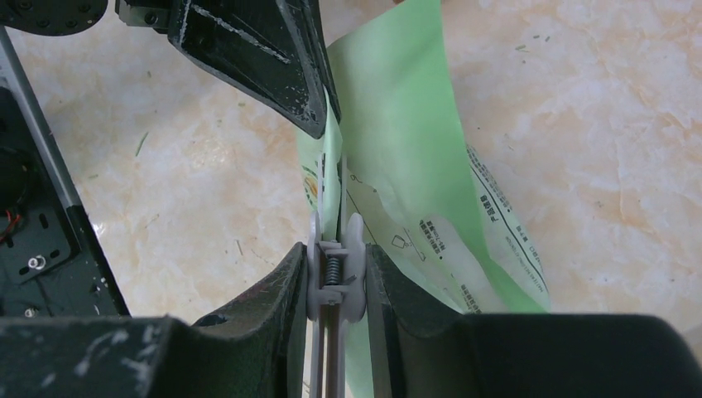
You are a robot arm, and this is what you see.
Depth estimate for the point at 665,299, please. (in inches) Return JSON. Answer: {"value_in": 12.1}
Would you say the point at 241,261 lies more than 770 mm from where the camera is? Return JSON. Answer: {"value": false}
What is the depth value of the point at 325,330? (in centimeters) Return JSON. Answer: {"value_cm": 14.0}
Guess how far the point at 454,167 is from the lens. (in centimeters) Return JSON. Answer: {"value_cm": 18.0}
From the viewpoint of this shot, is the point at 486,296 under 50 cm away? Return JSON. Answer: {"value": true}
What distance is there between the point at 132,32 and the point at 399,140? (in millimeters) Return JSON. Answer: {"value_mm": 344}
